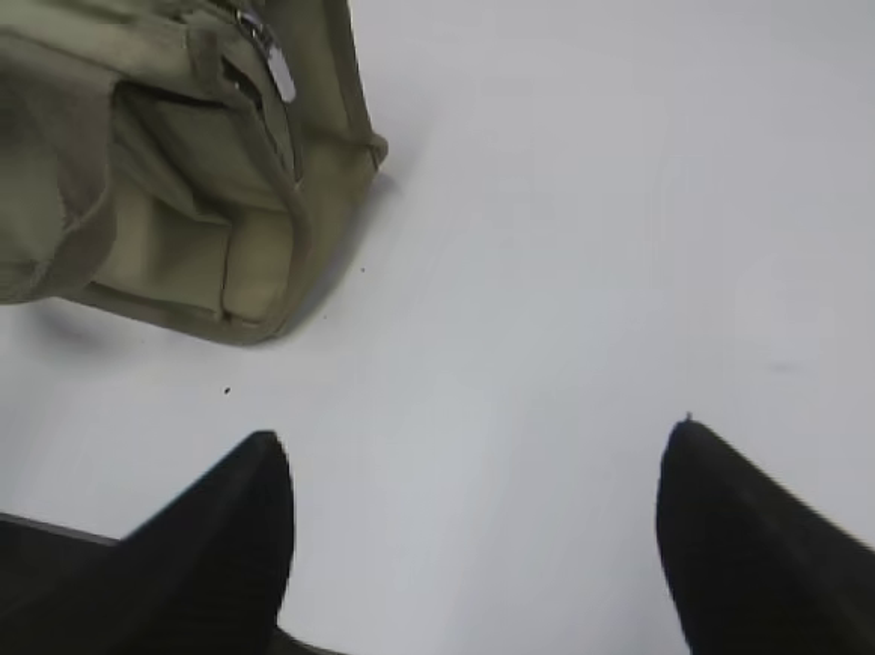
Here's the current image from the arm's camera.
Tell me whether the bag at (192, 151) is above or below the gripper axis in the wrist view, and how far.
Estimate: 1.5 centimeters up.
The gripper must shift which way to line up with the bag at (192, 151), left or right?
Left!
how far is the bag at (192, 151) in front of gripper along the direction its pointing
That'd be 21.5 centimeters.
